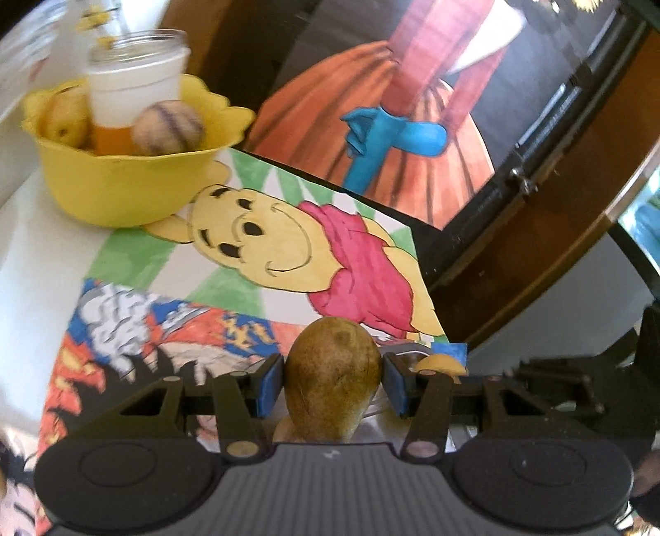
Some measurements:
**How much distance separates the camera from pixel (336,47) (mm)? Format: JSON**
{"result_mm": 439}

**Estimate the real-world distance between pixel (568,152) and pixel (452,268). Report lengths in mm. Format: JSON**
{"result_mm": 542}

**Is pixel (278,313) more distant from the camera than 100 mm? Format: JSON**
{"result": true}

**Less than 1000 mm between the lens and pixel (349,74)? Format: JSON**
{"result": true}

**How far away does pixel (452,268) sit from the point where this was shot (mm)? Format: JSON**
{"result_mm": 959}

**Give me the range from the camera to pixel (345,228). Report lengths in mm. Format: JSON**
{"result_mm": 395}

